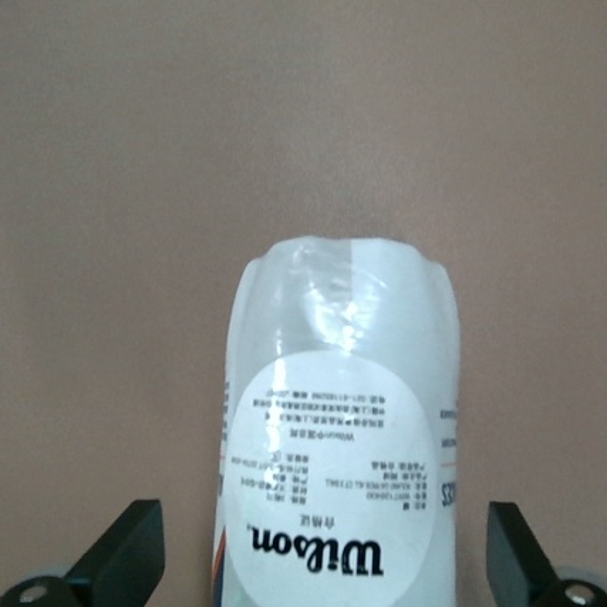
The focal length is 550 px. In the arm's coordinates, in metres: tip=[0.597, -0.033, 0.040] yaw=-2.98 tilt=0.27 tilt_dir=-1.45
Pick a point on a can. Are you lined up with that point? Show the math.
Can: pixel (340, 448)
Going straight down, the gripper lands at: (325, 534)
Error right in the picture ≈ 0.005 m
Error up in the picture ≈ 0.026 m
Picture right, in the arm's axes = (cos(yaw), sin(yaw)) = (cos(-2.98), sin(-2.98)) = (-0.987, -0.161)
Picture up, in the arm's axes = (-sin(yaw), cos(yaw)) = (0.161, -0.987)
Move = error right * picture right + error up * picture up = 0.005 * (-0.987, -0.161) + 0.026 * (0.161, -0.987) = (-0.001, -0.026) m
Target = tip + move = (0.597, -0.033) + (-0.001, -0.026) = (0.596, -0.059) m
Distance to move = sqrt((-0.001)^2 + (-0.026)^2) = 0.026 m
Lined up (within 0.02 m)? 0.026 >= 0.02, so no
